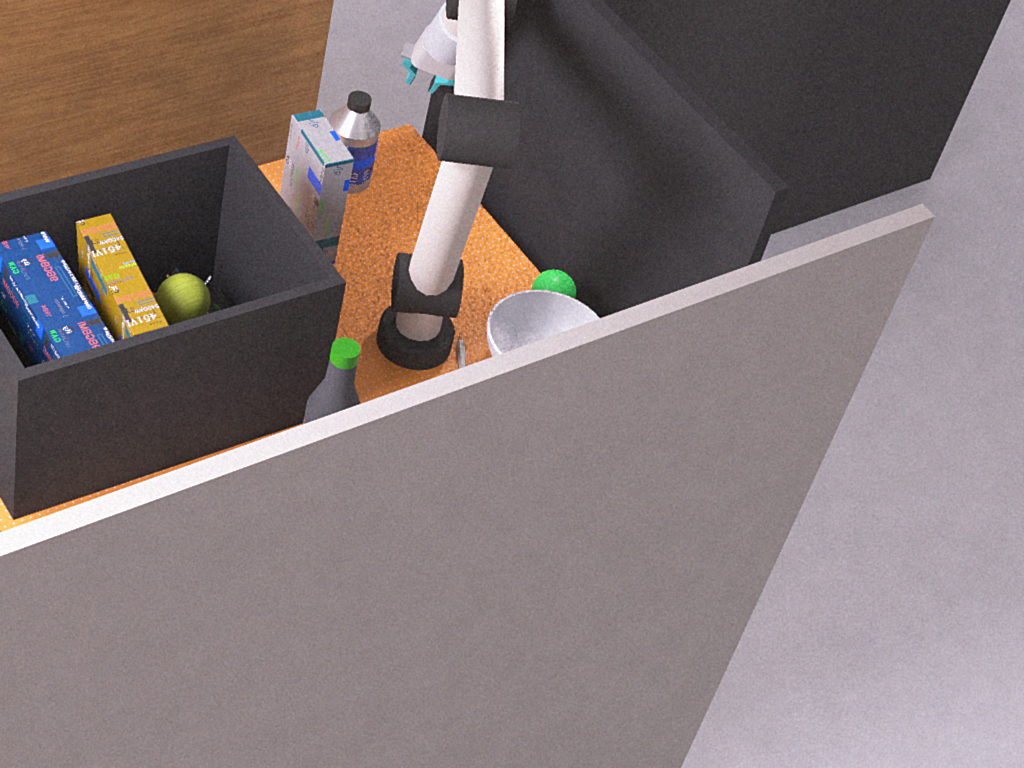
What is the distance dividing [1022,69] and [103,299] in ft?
9.719

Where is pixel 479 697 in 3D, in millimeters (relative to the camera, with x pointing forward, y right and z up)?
(2201, -35, -337)

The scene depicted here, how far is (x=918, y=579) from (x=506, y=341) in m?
1.286

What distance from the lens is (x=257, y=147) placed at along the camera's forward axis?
9.847 ft

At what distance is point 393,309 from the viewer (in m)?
2.406

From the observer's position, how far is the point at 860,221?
4.159 meters

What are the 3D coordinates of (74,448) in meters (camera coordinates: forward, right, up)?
(2.167, -0.463, -0.068)

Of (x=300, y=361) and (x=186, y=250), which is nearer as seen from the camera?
(x=300, y=361)

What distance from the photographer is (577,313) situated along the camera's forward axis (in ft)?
8.280

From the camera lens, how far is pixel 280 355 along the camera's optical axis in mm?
2255

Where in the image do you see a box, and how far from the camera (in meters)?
(115, 280), 2.207 meters

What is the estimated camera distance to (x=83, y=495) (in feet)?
7.330

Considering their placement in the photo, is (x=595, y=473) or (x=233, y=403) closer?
(x=595, y=473)

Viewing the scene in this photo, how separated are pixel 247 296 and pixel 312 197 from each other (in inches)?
5.98

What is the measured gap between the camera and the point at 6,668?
1.636 metres

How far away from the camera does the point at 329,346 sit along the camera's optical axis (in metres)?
2.295

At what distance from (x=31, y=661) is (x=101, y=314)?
69.6 centimetres

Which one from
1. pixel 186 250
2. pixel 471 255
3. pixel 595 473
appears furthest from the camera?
pixel 471 255
